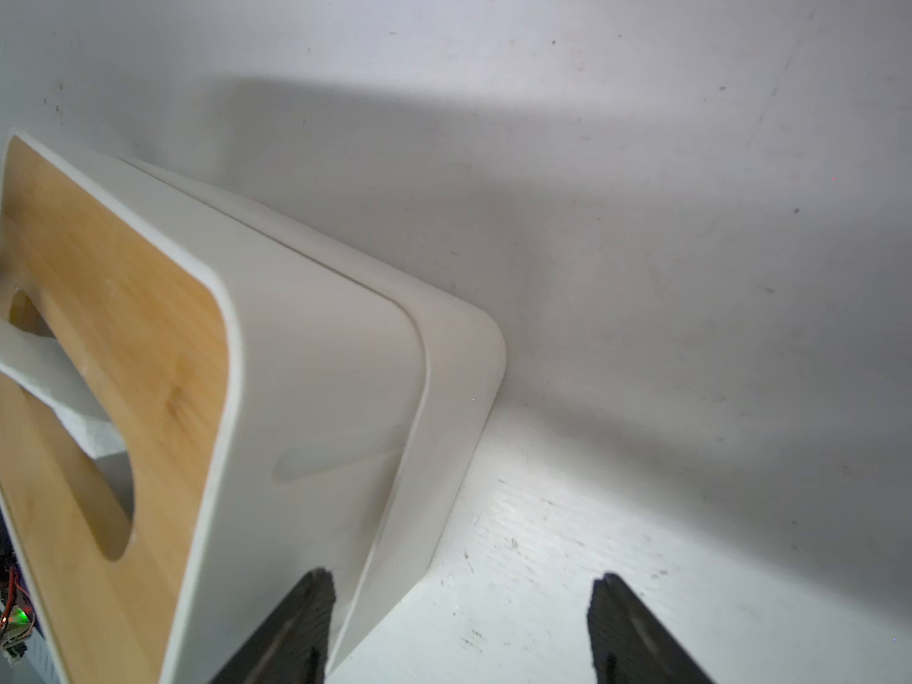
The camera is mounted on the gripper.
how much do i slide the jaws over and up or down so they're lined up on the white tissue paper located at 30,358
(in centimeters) 14.3 centimeters to the left, 2.8 centimeters up
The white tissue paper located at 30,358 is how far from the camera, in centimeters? roughly 13.8 centimeters
